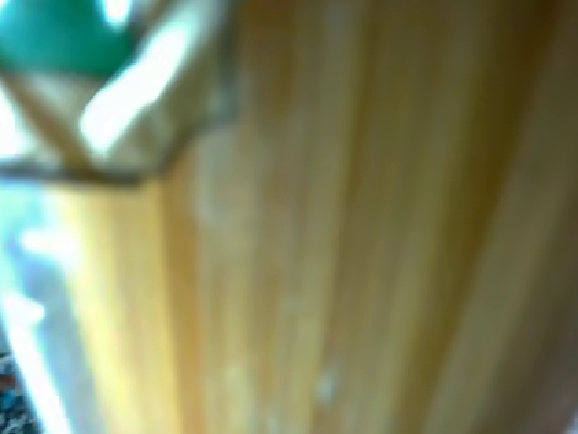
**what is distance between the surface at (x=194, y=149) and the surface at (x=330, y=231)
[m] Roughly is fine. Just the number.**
0.02

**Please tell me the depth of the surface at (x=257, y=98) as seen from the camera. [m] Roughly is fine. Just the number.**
0.06

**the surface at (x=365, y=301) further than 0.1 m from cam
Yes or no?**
No

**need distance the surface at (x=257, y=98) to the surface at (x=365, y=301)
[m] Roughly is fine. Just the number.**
0.03

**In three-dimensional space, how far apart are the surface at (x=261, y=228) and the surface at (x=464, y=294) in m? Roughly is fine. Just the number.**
0.04

